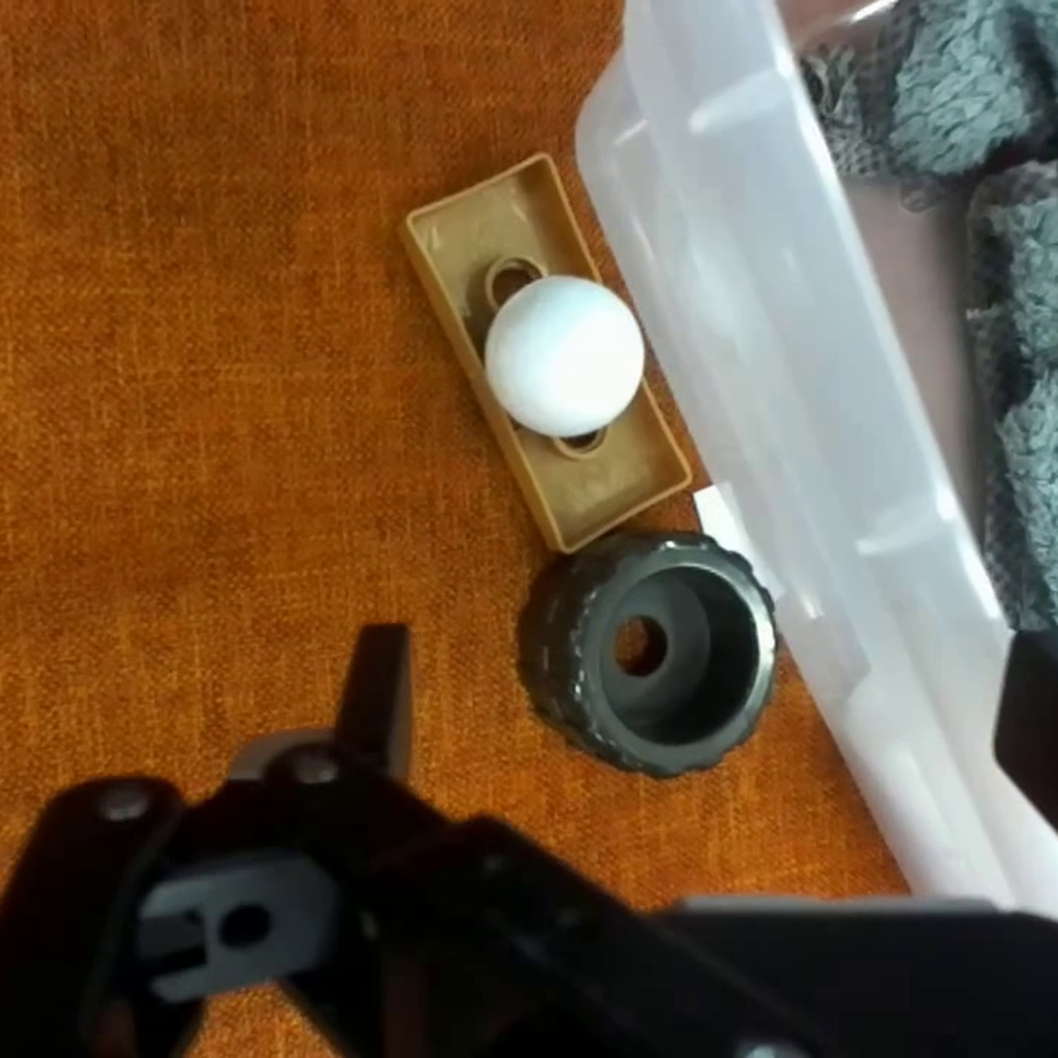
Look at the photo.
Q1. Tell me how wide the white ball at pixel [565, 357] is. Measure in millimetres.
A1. 36 millimetres

